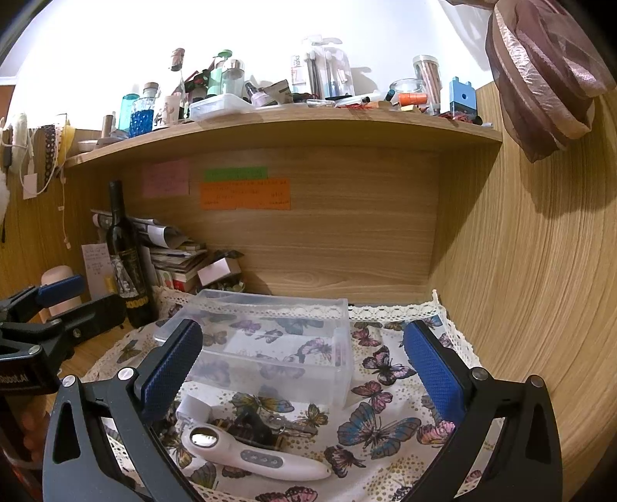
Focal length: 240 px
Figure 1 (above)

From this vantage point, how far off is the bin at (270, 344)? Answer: In this image, the depth of the bin at (270, 344) is roughly 14.7 inches.
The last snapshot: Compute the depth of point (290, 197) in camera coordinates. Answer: Point (290, 197) has a depth from the camera of 18.9 inches.
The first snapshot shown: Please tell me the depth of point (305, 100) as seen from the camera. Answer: From the lens, point (305, 100) is about 9.8 inches away.
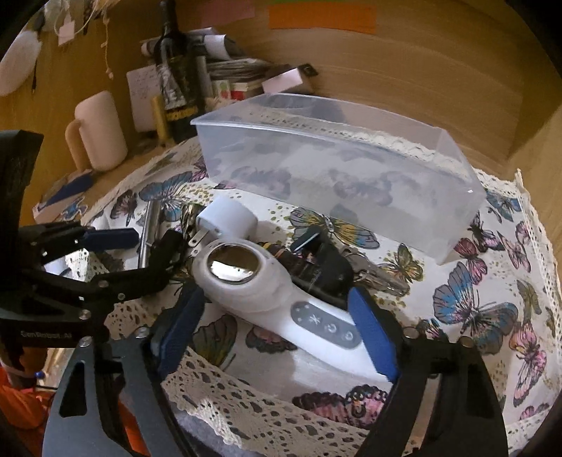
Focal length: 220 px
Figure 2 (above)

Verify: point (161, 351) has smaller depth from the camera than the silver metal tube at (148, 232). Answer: yep
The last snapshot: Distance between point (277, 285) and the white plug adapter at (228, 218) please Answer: distance from point (277, 285) to the white plug adapter at (228, 218) is roughly 2.4 inches
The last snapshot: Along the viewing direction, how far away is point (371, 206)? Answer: By my estimate, point (371, 206) is 6.1 inches from the camera.
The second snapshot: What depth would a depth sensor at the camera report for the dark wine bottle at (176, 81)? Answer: The camera sees the dark wine bottle at (176, 81) at a depth of 10.2 inches.
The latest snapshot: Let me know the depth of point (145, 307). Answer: Point (145, 307) appears at a camera distance of 5.0 inches.
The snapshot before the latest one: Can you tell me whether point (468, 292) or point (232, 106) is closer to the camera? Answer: Checking point (468, 292) against point (232, 106), the one with less depth is point (232, 106).
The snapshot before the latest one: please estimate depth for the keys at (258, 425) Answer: The estimated depth of the keys at (258, 425) from the camera is 8.2 inches.
